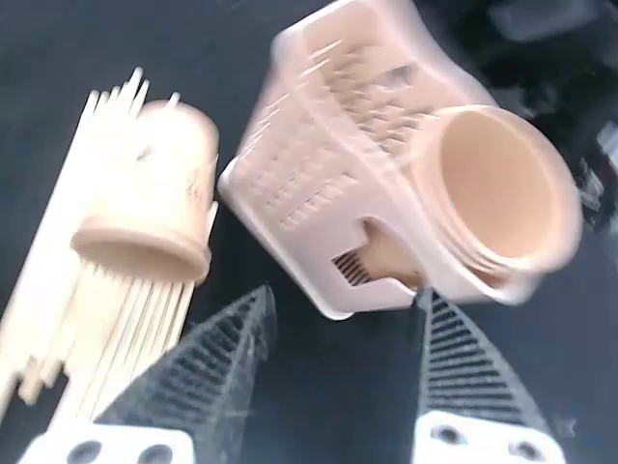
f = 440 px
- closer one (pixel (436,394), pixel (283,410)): pixel (436,394)
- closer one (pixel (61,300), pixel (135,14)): pixel (61,300)
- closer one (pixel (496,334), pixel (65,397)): pixel (65,397)
